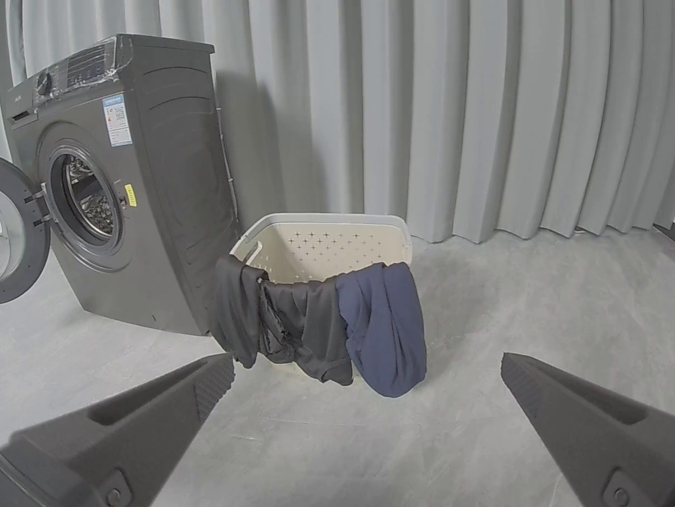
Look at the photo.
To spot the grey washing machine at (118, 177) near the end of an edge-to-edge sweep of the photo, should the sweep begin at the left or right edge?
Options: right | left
right

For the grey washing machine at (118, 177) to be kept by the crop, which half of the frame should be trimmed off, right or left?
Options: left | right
right

